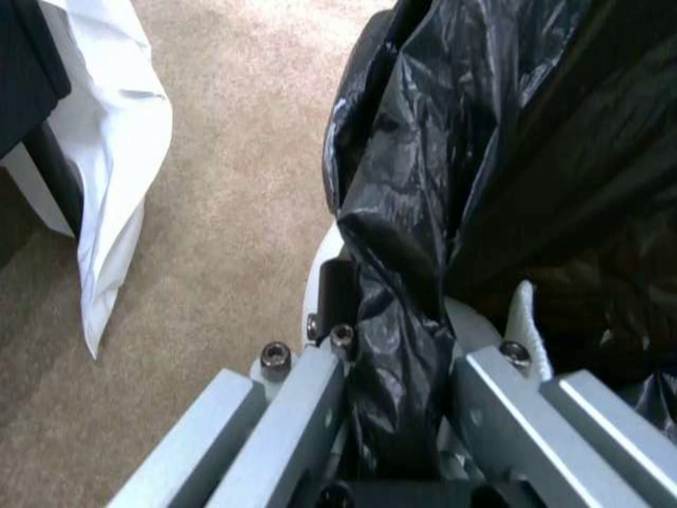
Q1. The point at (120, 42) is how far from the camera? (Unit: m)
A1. 0.314 metres, roughly.

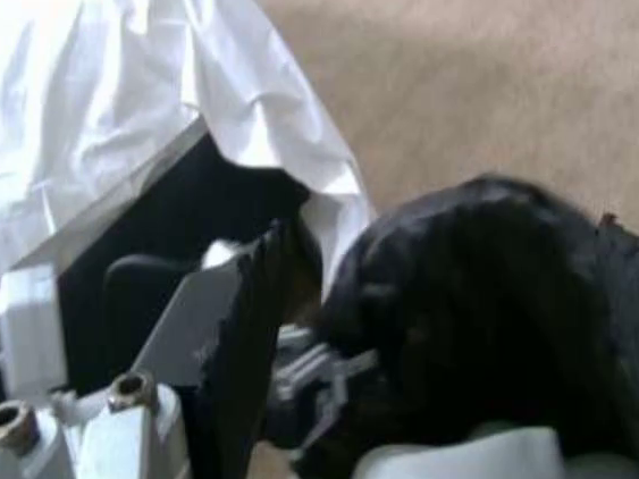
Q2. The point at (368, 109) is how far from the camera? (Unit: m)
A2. 1.306 metres, roughly.

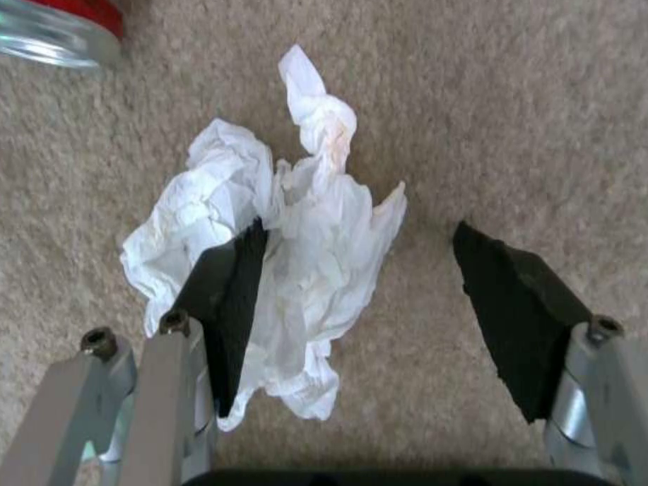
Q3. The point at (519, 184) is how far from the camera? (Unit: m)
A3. 0.112 metres, roughly.

